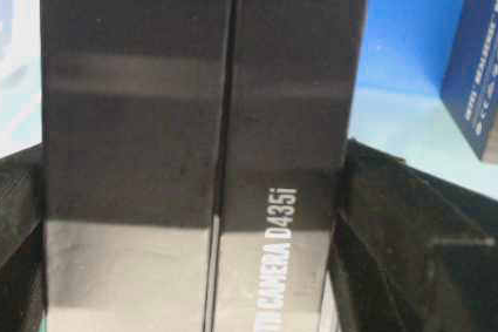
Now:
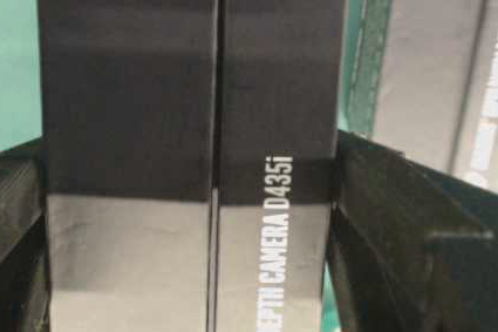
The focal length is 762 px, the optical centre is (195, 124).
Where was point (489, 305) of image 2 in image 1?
on the gripper
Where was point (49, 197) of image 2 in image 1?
moved
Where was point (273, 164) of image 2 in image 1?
moved
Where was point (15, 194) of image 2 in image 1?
on the gripper
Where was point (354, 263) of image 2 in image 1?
on the gripper
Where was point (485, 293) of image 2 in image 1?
on the gripper
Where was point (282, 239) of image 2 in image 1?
moved
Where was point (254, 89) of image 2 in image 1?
moved
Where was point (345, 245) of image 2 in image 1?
on the gripper
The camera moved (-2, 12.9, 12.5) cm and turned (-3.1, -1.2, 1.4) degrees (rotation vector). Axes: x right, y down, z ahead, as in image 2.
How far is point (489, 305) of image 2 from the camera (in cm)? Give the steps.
Match in image 1: it moves with the camera, so can't triangulate
Depth by eye ≈ 7.8 cm
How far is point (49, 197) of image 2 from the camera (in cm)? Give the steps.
Match in image 1: it moved, so can't triangulate
Depth by eye ≈ 13.1 cm
